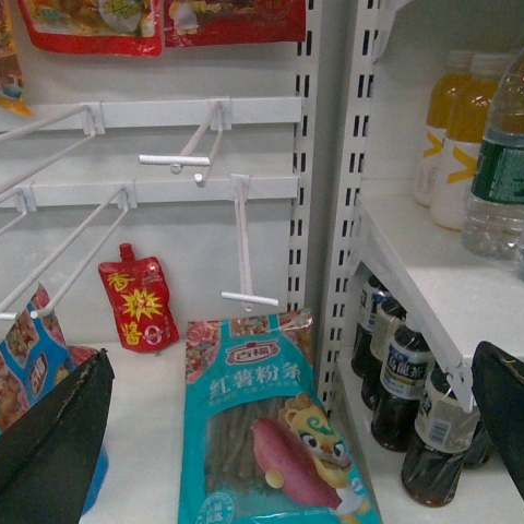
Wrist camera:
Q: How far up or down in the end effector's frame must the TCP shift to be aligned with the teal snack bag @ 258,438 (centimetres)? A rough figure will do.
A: You'd move 33 centimetres down.
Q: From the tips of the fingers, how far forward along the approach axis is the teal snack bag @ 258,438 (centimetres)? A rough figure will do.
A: 25 centimetres in the pointing direction.
